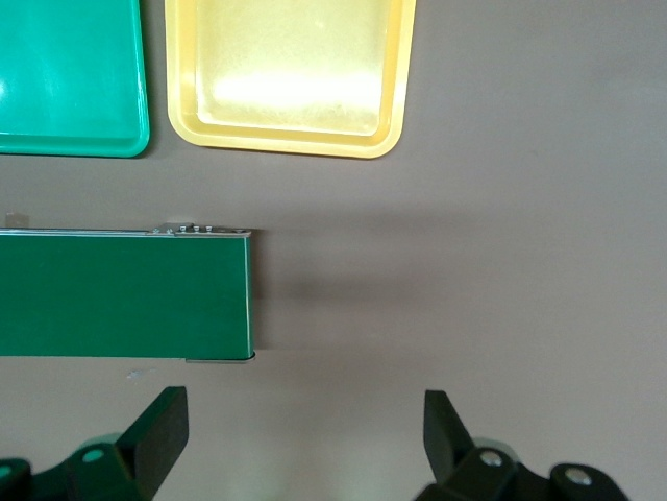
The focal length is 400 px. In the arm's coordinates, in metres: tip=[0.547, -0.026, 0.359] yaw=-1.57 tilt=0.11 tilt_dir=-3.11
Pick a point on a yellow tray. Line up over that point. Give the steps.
Yellow tray: pixel (272, 75)
Spot straight below the gripper: (323, 235)
Offset right in the image ≈ -0.057 m
Offset up in the image ≈ 0.190 m
Image right, in the arm's axes = (cos(yaw), sin(yaw)) = (cos(-1.57), sin(-1.57)) = (0.001, -1.000)
Image up, in the arm's axes = (-sin(yaw), cos(yaw)) = (1.000, 0.001)
Move = offset right * image right + offset up * image up = -0.057 * (0.001, -1.000) + 0.190 * (1.000, 0.001) = (0.190, 0.057) m
Goal = tip + move = (0.547, -0.026) + (0.190, 0.057) = (0.737, 0.031) m
Length of the move = sqrt(0.190^2 + 0.057^2) = 0.198 m
Already lined up (within 0.02 m)? 0.198 >= 0.02, so no
